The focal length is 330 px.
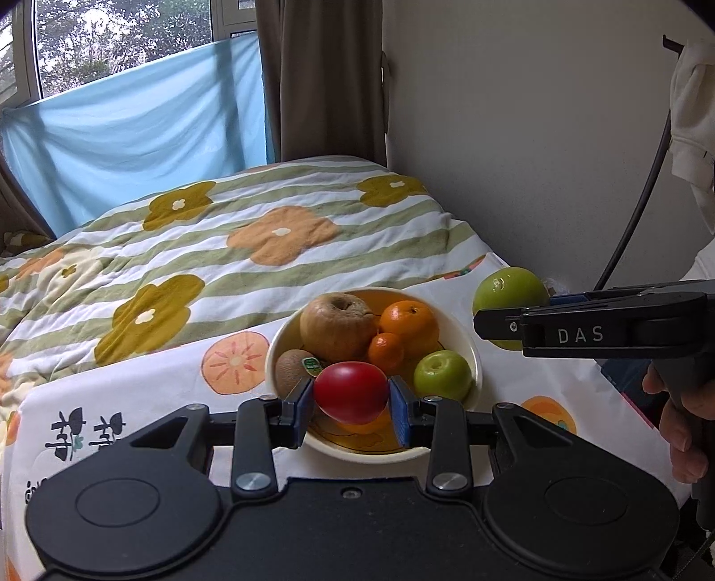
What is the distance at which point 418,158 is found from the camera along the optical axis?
1.203m

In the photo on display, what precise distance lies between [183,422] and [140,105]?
61.18 inches

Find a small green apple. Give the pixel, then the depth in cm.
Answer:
[442, 374], 26.4 cm

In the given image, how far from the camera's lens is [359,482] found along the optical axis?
0.064 metres

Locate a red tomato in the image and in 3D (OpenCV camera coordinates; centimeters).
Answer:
[351, 391], at (0.0, 3.3, 13.4)

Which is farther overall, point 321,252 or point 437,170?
point 437,170

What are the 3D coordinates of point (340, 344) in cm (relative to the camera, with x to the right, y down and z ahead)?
(-1.0, 2.9, 28.9)

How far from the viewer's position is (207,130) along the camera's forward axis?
4.050 ft

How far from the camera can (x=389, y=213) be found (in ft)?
2.952

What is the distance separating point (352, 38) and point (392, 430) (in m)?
1.441

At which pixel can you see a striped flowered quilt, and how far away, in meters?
(233, 233), 0.863 meters

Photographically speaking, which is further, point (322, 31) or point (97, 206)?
point (97, 206)

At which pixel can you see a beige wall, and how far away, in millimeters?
[513,133], 747 millimeters

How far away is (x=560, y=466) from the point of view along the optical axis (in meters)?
0.059

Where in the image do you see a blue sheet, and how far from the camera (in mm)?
(133,148), 1112 mm

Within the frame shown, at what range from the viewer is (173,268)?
750mm

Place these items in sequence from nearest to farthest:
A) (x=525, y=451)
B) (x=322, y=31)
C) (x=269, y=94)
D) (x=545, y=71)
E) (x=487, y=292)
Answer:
(x=525, y=451) → (x=487, y=292) → (x=545, y=71) → (x=322, y=31) → (x=269, y=94)

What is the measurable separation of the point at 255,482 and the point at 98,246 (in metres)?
1.179

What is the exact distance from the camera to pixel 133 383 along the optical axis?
1.032 ft

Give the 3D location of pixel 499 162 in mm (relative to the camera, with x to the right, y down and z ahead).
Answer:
(438, -435, 845)

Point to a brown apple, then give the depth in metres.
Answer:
[335, 326], 0.287 metres

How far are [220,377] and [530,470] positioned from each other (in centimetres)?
32.1

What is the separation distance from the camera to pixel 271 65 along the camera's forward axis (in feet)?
3.515
